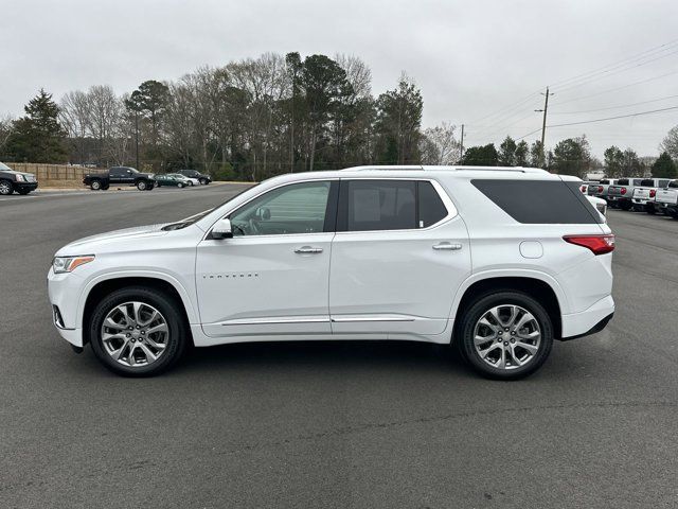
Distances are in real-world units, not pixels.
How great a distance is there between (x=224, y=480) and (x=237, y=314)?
1624 mm

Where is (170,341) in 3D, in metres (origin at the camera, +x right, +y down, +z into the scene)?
(-1.43, 0.74, 4.56)

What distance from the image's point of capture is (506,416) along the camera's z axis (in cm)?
397

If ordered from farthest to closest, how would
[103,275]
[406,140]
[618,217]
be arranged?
[406,140] → [618,217] → [103,275]

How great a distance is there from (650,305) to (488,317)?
4342mm

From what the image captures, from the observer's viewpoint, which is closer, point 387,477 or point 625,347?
point 387,477

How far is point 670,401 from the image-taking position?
14.0 feet

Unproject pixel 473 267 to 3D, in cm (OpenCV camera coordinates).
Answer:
(112, 11, 450)

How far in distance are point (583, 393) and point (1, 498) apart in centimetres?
410

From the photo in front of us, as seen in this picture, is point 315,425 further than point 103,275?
No

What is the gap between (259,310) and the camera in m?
4.49

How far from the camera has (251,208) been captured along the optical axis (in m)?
4.62

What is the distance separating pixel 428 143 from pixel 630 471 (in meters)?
74.9

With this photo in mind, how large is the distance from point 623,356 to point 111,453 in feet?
15.4

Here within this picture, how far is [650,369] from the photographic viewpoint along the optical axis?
4.98m

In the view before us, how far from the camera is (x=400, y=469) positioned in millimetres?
3234

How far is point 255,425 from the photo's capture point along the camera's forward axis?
377 cm

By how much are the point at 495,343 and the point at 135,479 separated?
9.75 feet

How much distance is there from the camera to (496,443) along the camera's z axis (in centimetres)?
355

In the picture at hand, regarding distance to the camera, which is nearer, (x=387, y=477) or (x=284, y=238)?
(x=387, y=477)

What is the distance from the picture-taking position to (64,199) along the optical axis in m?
26.9

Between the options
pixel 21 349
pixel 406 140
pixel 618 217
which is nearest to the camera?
pixel 21 349

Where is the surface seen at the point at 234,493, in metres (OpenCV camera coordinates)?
(-0.57, 1.31, 2.96)
